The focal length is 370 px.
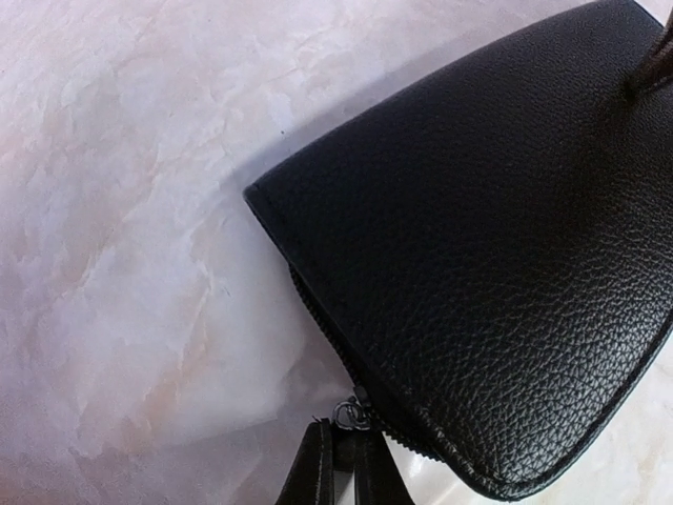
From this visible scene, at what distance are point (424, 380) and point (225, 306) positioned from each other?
0.192 feet

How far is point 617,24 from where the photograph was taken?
0.11 m

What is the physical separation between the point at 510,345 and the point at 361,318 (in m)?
0.04

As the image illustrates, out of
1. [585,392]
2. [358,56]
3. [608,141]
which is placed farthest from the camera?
[358,56]

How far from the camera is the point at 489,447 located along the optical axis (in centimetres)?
7.4

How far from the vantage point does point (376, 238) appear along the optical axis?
0.09 m

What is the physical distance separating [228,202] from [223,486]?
0.09 m

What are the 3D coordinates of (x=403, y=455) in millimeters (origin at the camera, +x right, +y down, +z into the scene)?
(20, 60, 98)

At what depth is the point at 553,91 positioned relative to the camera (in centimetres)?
10.3

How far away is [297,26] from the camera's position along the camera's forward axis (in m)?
0.12

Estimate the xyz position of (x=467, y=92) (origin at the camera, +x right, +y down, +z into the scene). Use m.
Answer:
(0.041, -0.051, 0.105)

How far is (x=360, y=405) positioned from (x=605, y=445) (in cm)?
10.1

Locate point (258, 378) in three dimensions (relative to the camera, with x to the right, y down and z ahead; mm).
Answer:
(-22, 35, 100)

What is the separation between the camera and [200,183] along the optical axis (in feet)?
0.36

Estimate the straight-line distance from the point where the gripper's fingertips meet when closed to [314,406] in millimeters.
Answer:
12

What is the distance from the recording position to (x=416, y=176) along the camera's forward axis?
0.316 feet

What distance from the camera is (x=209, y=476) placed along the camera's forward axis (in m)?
0.09

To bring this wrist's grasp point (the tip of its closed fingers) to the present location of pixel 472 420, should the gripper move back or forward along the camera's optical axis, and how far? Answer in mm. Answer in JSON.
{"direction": "back", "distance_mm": 18}

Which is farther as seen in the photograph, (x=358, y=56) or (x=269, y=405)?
(x=358, y=56)

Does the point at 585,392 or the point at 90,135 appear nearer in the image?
the point at 585,392

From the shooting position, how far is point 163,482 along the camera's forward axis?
9.1cm

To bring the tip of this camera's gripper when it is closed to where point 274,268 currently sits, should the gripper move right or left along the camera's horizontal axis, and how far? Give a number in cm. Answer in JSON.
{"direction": "left", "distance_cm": 1.9}

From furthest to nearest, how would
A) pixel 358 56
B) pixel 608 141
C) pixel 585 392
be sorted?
1. pixel 358 56
2. pixel 608 141
3. pixel 585 392

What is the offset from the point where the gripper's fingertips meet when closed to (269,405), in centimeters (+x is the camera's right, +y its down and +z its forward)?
(-2.0, -0.8, 0.4)

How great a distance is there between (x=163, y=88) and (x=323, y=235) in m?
0.09

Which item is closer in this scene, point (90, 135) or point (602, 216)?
point (602, 216)

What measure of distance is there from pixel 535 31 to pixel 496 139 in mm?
64
